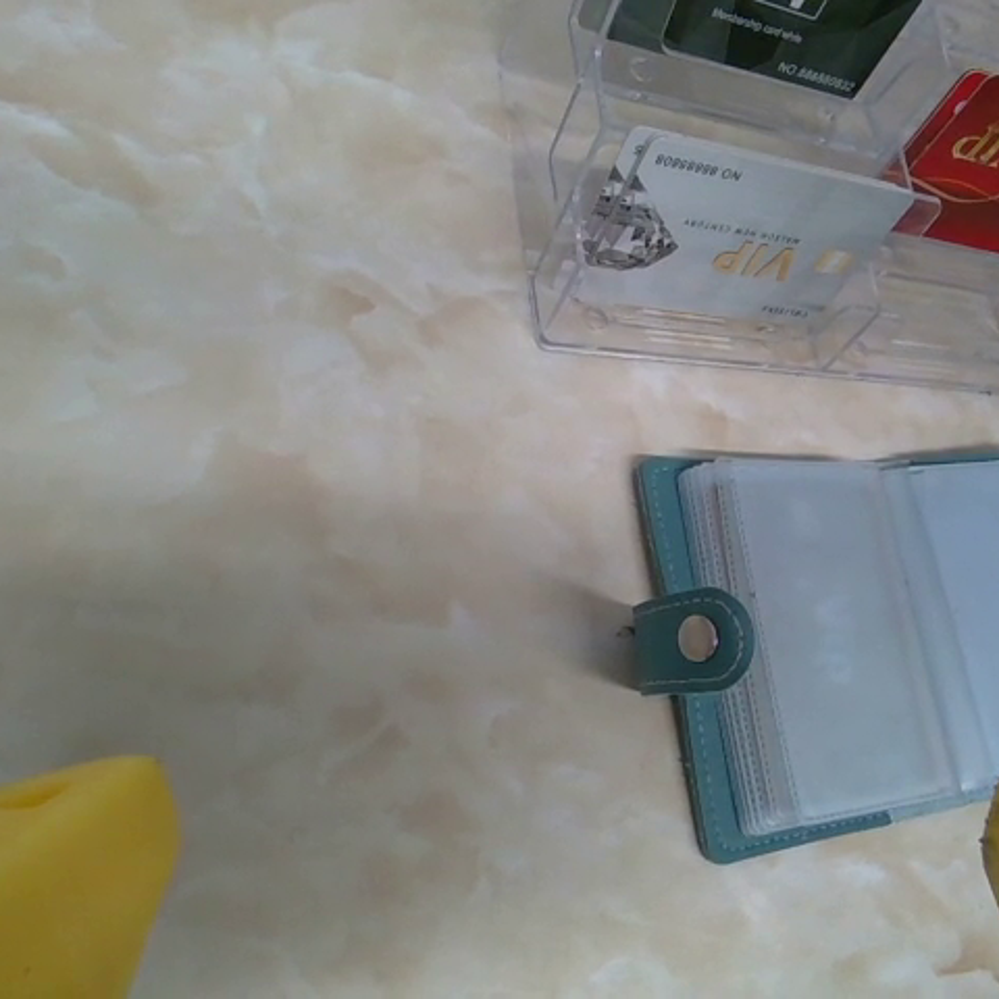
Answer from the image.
<question>Is it necessary for the teal card holder at (881, 648) to move right to become aligned with the motionless gripper? (yes/no)</question>
<answer>no</answer>
<question>Is the white VIP card at (756, 238) located right or left of the gripper in the camera view?</question>
<answer>right</answer>
<question>Should the gripper be moved down or up in the picture so that it moves away from the white VIP card at (756, 238)?</question>
<answer>down</answer>
<question>Where is the teal card holder at (881, 648) vertically in the frame compared to the white VIP card at (756, 238), up or down?</question>
<answer>down</answer>
